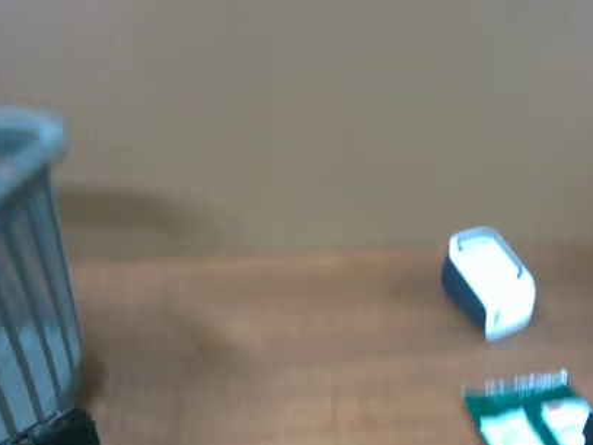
Input: Considering the gripper fingers open to 20cm, is the white cube barcode scanner too wide to fit between them?
Output: nope
Input: left or right: which way must the white cube barcode scanner shift to be centred horizontally in the frame?
Output: left
